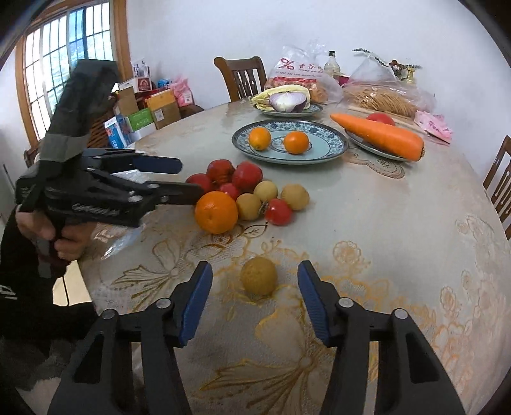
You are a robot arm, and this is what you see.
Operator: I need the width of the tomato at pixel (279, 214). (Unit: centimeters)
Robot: Best guess: 2.3 cm.
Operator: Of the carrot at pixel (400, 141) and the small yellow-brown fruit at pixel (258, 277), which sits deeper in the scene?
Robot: The carrot.
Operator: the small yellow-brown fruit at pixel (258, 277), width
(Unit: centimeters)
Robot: 2.3 cm or so.
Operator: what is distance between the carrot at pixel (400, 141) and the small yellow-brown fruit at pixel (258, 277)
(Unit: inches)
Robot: About 10.7 in.
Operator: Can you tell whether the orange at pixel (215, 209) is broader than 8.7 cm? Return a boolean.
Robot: false
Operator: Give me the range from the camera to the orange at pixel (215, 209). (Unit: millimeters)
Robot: That's 149 mm.
